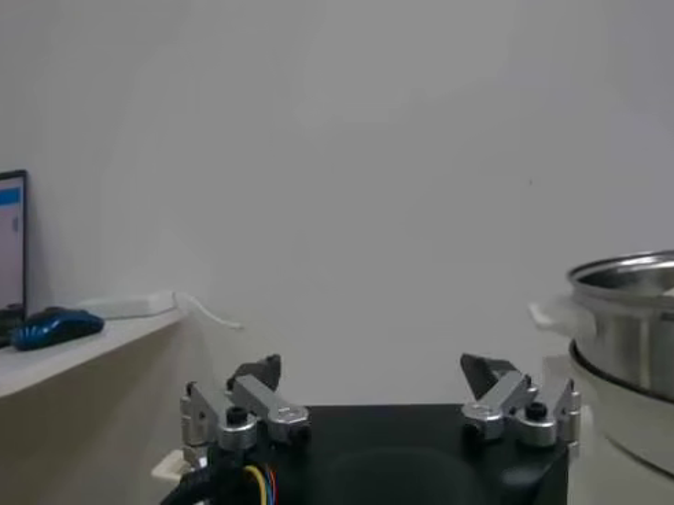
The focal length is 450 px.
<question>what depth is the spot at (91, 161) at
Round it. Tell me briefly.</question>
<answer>Approximately 29 in.</answer>
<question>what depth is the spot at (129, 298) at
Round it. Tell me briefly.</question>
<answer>Approximately 27 in.</answer>
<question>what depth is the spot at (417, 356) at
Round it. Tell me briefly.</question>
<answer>Approximately 26 in.</answer>
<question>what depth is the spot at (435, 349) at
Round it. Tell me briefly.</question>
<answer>Approximately 26 in.</answer>
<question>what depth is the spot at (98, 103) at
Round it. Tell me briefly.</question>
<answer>Approximately 29 in.</answer>
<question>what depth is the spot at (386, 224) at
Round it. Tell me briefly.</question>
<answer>Approximately 26 in.</answer>
